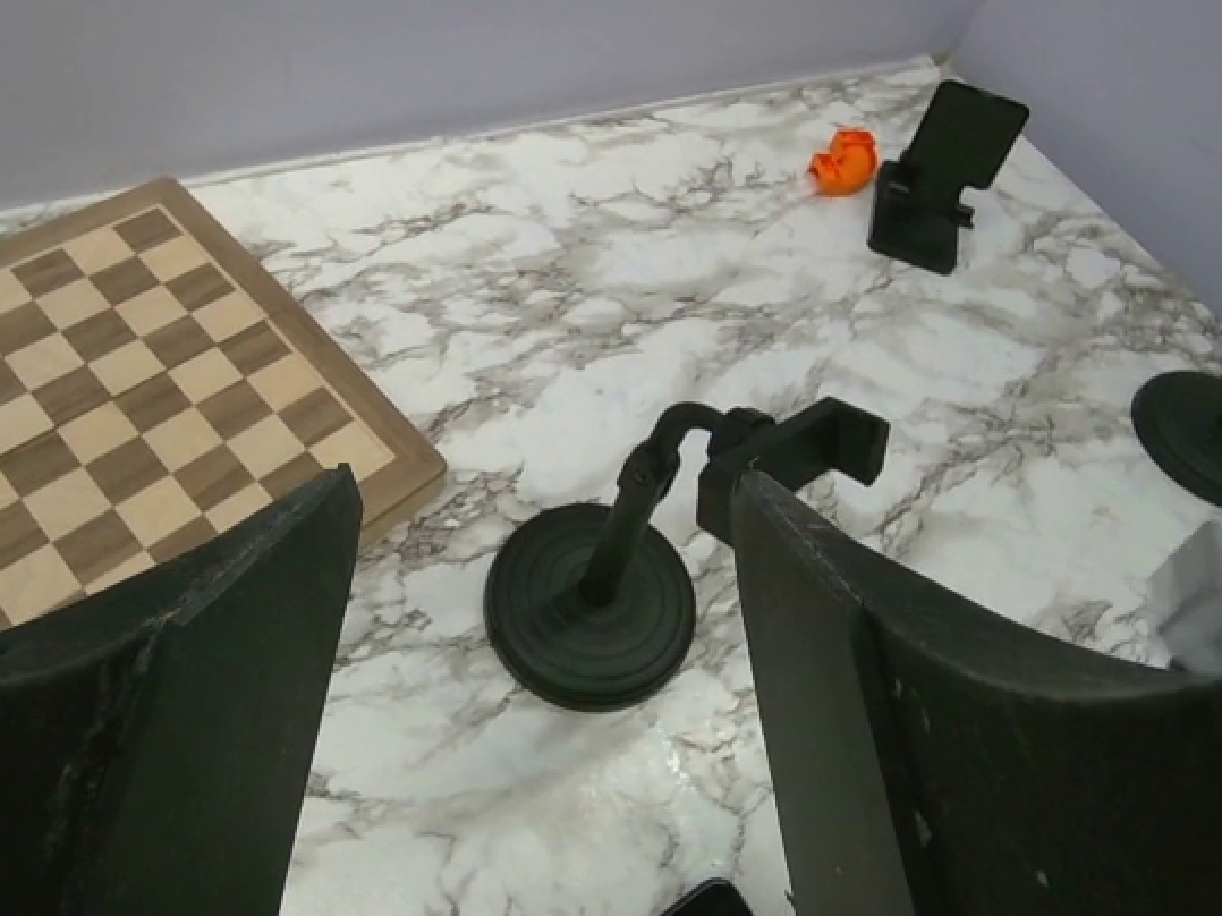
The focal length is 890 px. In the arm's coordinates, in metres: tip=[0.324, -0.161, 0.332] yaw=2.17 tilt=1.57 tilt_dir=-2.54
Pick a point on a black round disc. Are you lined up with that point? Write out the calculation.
Black round disc: at (588, 656)
Spot straight below the gripper: (449, 876)
Error right in the picture ≈ 0.059 m
Error up in the picture ≈ 0.097 m
Picture right, in the arm's axes = (cos(yaw), sin(yaw)) = (cos(2.17), sin(2.17)) = (-0.564, 0.826)
Picture up, in the arm's axes = (-sin(yaw), cos(yaw)) = (-0.826, -0.564)
Move = error right × picture right + error up × picture up = 0.059 × (-0.564, 0.826) + 0.097 × (-0.826, -0.564) = (-0.113, -0.006) m
Goal = tip + move = (0.324, -0.161) + (-0.113, -0.006) = (0.211, -0.167) m
Distance to move = √((-0.113)² + (-0.006)²) = 0.113 m
Lined up (within 0.02 m)? 0.113 ≥ 0.02, so no
